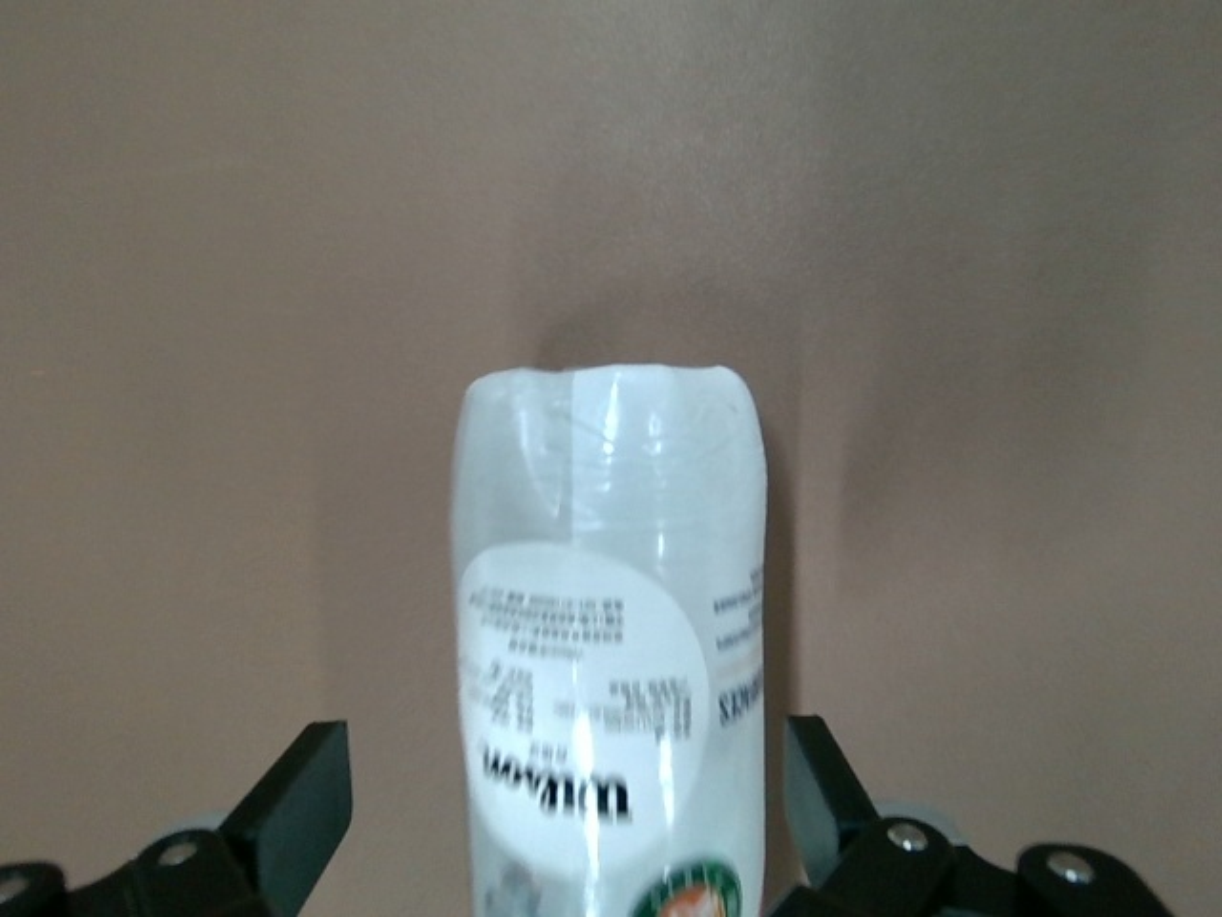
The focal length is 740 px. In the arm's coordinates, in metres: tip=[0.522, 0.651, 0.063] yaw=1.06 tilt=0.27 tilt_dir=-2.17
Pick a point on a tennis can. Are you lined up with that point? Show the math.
Tennis can: at (611, 652)
Where the gripper would land: (566, 730)
Offset right in the picture ≈ 0.012 m
Offset up in the picture ≈ 0.020 m
Picture right, in the arm's axes = (cos(yaw), sin(yaw)) = (cos(1.06), sin(1.06)) = (0.489, 0.872)
Picture up, in the arm's axes = (-sin(yaw), cos(yaw)) = (-0.872, 0.489)
Move = offset right · picture right + offset up · picture up = 0.012 · (0.489, 0.872) + 0.020 · (-0.872, 0.489) = (-0.012, 0.020) m
Target = tip + move = (0.522, 0.651) + (-0.012, 0.020) = (0.510, 0.671) m
Distance to move = √((-0.012)² + 0.020²) = 0.023 m
Lined up (within 0.02 m)? 0.023 ≥ 0.02, so no
